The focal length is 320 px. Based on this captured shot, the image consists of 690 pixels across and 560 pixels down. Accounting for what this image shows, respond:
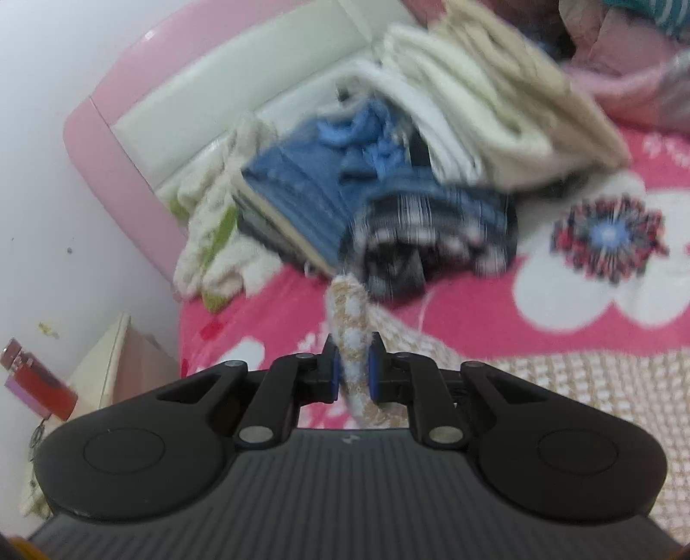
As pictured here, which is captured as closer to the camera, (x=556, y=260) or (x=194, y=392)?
(x=194, y=392)

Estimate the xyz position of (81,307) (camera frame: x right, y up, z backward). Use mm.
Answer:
(-731, -108, -634)

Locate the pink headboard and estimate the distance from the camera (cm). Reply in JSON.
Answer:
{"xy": [108, 142], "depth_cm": 52.7}

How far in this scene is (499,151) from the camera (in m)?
0.266

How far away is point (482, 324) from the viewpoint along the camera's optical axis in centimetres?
27.8

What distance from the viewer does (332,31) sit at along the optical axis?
0.634 meters

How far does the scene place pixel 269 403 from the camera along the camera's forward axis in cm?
6.8

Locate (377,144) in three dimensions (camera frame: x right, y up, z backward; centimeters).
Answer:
(3.5, 16.8, -41.6)

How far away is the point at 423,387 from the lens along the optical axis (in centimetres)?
7.5

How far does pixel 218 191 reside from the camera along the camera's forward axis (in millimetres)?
556

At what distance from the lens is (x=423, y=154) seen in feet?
1.136

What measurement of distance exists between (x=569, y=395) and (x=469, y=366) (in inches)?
6.59

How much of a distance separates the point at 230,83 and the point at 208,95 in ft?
0.188

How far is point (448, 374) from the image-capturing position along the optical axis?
0.086m

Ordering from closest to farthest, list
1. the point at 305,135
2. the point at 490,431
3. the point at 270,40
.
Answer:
the point at 490,431 < the point at 305,135 < the point at 270,40

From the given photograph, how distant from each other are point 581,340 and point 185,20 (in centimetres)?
89.8

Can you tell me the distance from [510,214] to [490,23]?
22.9cm

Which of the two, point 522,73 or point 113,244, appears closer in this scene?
point 522,73
